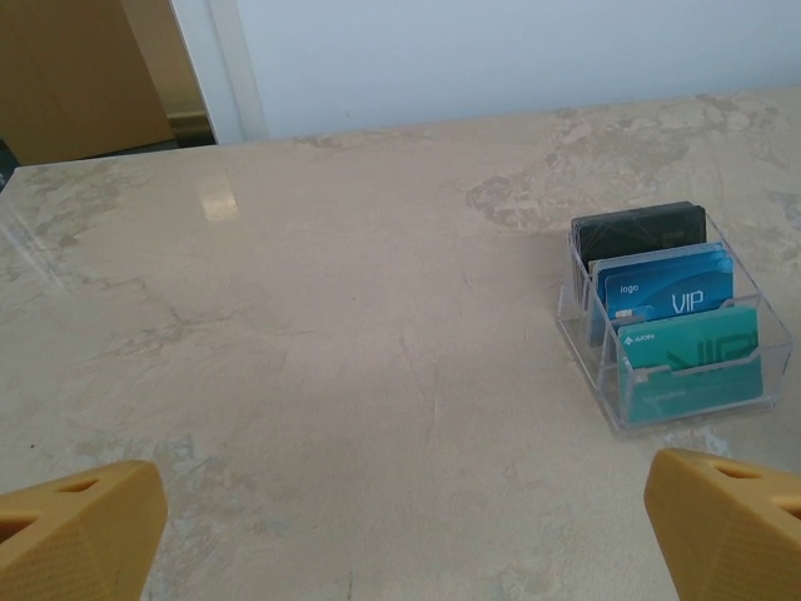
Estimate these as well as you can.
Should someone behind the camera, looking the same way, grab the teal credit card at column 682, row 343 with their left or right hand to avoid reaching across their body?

Right.

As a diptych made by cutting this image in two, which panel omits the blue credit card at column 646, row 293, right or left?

Left.

